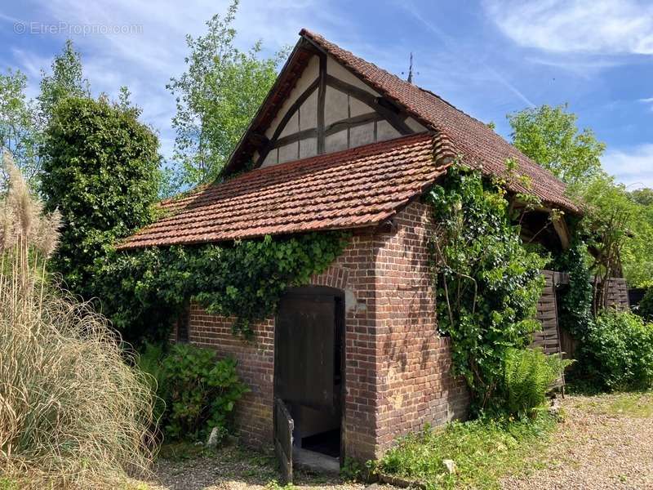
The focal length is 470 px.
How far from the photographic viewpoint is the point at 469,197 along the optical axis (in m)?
7.02

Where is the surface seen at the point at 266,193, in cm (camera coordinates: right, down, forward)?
(-111, -94, 866)

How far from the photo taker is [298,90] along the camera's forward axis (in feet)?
33.2

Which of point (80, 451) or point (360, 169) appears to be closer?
point (80, 451)

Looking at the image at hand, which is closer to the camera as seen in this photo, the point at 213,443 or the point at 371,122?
the point at 213,443

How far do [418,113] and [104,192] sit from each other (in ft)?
21.4

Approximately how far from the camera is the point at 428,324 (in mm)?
6512

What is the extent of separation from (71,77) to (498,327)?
72.4 ft

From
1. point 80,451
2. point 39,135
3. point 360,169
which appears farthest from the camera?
point 39,135

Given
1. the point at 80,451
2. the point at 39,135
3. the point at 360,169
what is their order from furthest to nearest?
1. the point at 39,135
2. the point at 360,169
3. the point at 80,451

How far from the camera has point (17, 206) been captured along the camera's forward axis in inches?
205

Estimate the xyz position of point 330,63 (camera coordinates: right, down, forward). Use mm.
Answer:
(74, -3642, 9391)

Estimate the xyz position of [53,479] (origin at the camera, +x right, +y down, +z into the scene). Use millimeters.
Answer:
(-2353, 2022, 4035)

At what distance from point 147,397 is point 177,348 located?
188 centimetres

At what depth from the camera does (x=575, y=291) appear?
1050 centimetres

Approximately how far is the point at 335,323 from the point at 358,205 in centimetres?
161

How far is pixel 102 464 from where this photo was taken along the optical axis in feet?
13.8

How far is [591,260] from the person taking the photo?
11.2 metres

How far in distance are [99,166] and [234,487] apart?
285 inches

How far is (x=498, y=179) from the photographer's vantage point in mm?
7301

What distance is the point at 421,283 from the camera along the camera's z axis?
6.44 metres

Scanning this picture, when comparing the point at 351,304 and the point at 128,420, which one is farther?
the point at 351,304

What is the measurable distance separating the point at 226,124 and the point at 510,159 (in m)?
16.4
